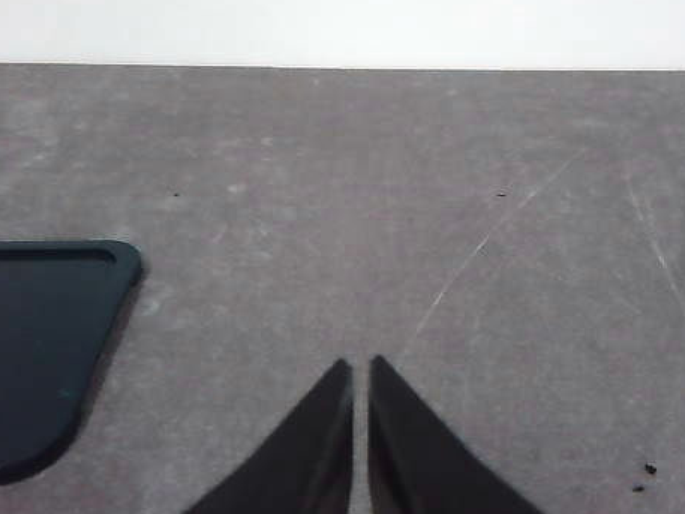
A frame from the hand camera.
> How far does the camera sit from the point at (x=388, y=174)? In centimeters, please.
~48.8 centimeters
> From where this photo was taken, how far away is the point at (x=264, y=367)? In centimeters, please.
~31.7 centimeters
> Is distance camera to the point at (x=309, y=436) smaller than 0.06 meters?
No
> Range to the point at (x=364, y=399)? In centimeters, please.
~30.0 centimeters
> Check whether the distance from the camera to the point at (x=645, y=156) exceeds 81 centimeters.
No
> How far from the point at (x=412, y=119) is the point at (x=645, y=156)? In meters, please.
~0.189 meters
